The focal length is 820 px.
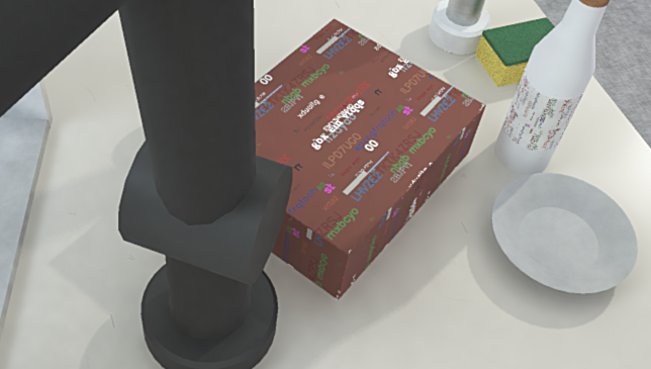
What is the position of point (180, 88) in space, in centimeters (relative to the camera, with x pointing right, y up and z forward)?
(-7.5, 4.9, 41.8)

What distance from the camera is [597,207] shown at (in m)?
0.834

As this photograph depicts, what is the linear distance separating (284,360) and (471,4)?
0.465 metres

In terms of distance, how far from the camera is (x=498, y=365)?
728 millimetres

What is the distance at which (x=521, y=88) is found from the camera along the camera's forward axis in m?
0.806

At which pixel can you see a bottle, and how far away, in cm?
[554, 80], 76.3 cm

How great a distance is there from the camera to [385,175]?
74.9cm

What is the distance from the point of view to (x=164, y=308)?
689 mm

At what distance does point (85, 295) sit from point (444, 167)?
0.364 meters

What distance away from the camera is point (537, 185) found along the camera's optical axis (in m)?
0.841

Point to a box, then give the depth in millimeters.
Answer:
[356,149], 765 millimeters

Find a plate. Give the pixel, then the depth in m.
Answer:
(564, 233), 0.822 m

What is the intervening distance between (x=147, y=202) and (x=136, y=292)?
8.42 inches

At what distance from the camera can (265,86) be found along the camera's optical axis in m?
0.803

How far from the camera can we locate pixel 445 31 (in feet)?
3.124

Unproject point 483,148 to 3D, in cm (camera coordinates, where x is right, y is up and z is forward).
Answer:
(17.1, 3.9, 88.6)

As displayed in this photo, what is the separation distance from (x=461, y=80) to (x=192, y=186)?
0.522 metres

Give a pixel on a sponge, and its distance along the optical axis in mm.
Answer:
(510, 49), 931 mm
